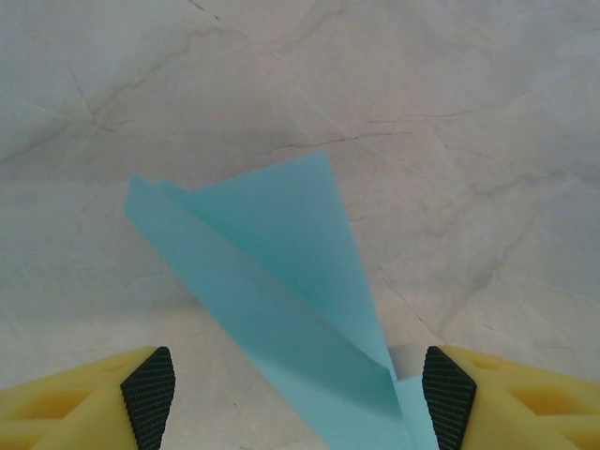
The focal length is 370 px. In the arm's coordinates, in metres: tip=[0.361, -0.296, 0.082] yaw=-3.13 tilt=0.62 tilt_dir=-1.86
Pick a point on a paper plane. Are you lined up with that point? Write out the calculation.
Paper plane: at (282, 282)
Going straight down, the gripper lands at: (266, 330)
Error right in the picture ~ 0.007 m
Error up in the picture ~ 0.019 m
Picture right, in the arm's axes = (cos(yaw), sin(yaw)) = (cos(-3.13), sin(-3.13)) = (-1.000, -0.012)
Picture up, in the arm's axes = (-sin(yaw), cos(yaw)) = (0.012, -1.000)
Move = error right * picture right + error up * picture up = 0.007 * (-1.000, -0.012) + 0.019 * (0.012, -1.000) = (-0.007, -0.019) m
Goal = tip + move = (0.361, -0.296) + (-0.007, -0.019) = (0.354, -0.315) m
Length of the move = sqrt((-0.007)**2 + (-0.019)**2) = 0.02025 m
Lined up (within 0.02 m)? 0.02025 >= 0.02, so no
